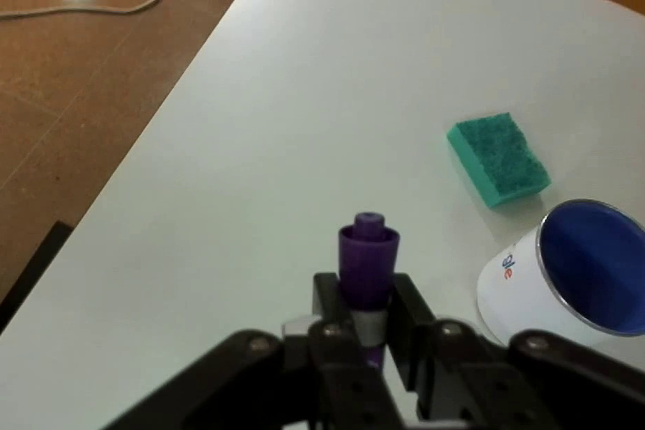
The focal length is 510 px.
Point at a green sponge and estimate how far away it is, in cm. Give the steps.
Pixel: (499, 160)
Edges: (473, 118), (522, 198)
Span in pixels = √((522 − 473)² + (198 − 118)²) = 94 px
True span ≈ 8.8 cm
Distance = focal length × true span ÷ span in pixels = 510 × 8.8 ÷ 94 = 47.7 cm
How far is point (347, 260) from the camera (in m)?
0.155
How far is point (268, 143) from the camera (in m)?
0.450
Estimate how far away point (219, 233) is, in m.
0.403
